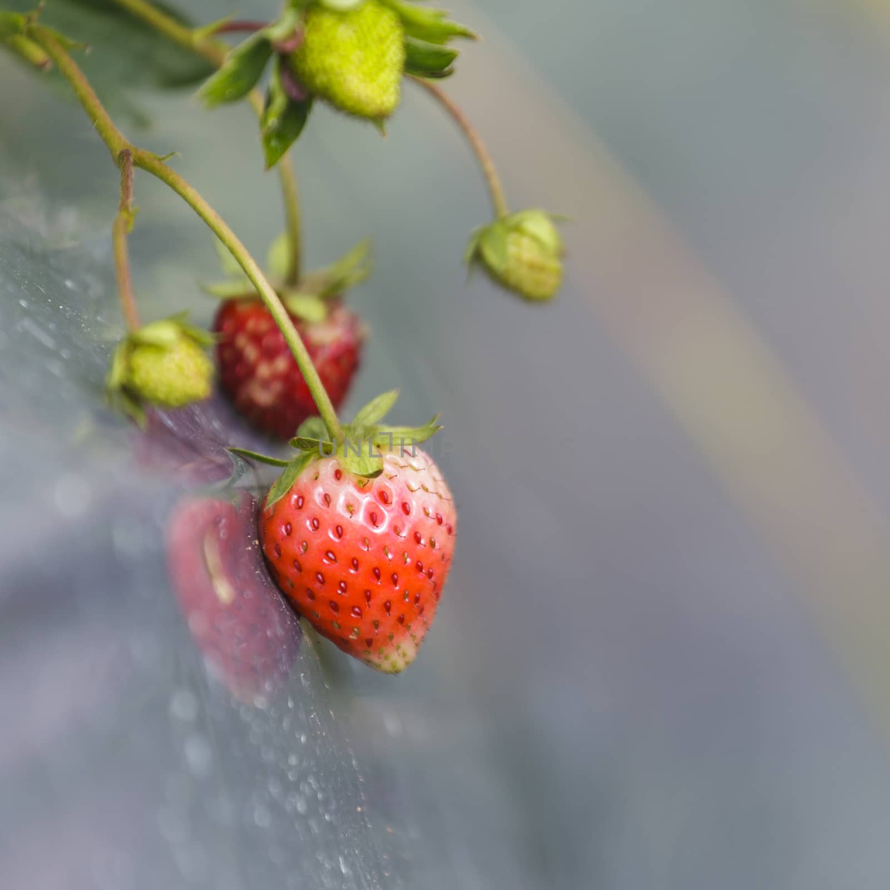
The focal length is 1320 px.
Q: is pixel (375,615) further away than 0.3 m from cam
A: Nope.
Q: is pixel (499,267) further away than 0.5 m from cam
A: Nope.
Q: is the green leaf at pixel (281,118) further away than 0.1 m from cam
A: Yep.
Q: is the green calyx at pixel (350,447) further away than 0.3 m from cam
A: Nope.
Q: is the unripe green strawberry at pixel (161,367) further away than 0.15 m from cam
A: Yep.
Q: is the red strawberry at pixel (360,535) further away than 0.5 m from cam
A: Nope.
